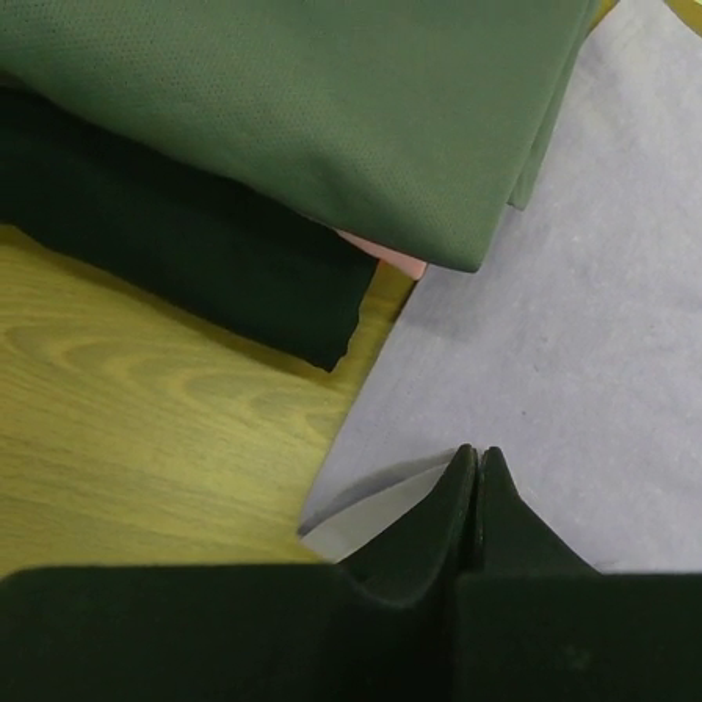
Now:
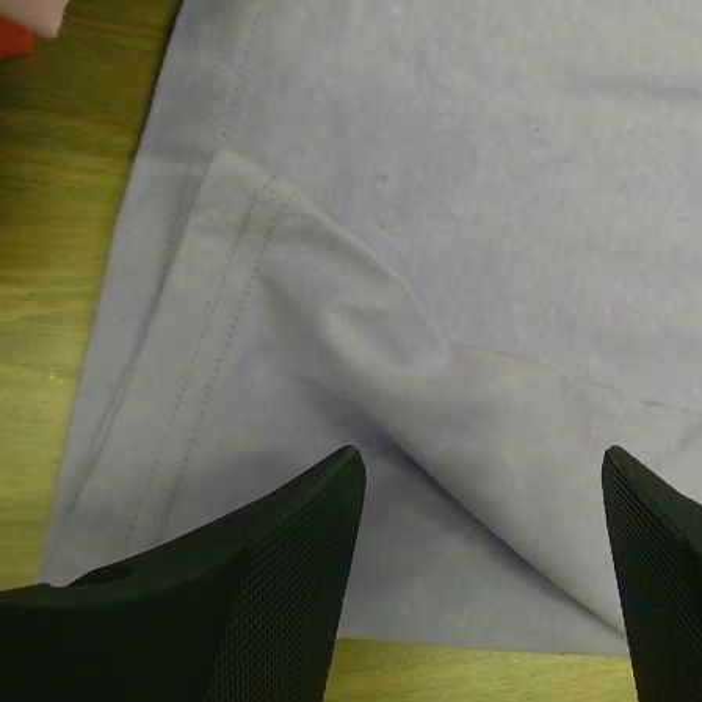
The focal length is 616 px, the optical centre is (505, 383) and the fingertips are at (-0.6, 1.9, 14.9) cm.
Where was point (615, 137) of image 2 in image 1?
out of view
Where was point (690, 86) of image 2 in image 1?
out of view
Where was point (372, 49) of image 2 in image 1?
[555, 260]
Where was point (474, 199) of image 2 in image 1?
[599, 364]
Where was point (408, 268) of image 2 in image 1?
[547, 400]
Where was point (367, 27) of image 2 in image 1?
[555, 246]
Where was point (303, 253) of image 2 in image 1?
[484, 376]
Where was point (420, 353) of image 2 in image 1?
[540, 455]
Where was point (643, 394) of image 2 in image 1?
[692, 525]
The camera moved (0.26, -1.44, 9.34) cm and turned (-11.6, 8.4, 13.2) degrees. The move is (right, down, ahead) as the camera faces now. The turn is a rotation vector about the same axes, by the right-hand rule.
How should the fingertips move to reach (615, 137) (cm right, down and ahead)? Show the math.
Same point in image 1: out of view, so can't triangulate
Estimated depth: about 22.8 cm
Right of the camera = (x - centre x) * depth / focal length = (615 - 505) * 22.8 / 616 = 4.1 cm
Down from the camera = (y - centre y) * depth / focal length = (137 - 383) * 22.8 / 616 = -9.1 cm
From the fingertips = (right, down, depth) - fingertips = (4.1, -9.1, 22.8) - (-0.6, 1.9, 14.9) = (4.7, -11.0, 7.9) cm
If I closed now, would that point be between the fingertips? no
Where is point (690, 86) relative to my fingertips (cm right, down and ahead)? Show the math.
Same point in image 1: out of view, so can't triangulate
Estimated depth: about 24.5 cm
Right of the camera = (x - centre x) * depth / focal length = (690 - 505) * 24.5 / 616 = 7.4 cm
Down from the camera = (y - centre y) * depth / focal length = (86 - 383) * 24.5 / 616 = -11.8 cm
From the fingertips = (right, down, depth) - fingertips = (7.4, -11.8, 24.5) - (-0.6, 1.9, 14.9) = (8.0, -13.7, 9.6) cm
If I closed now, would that point be between the fingertips? no
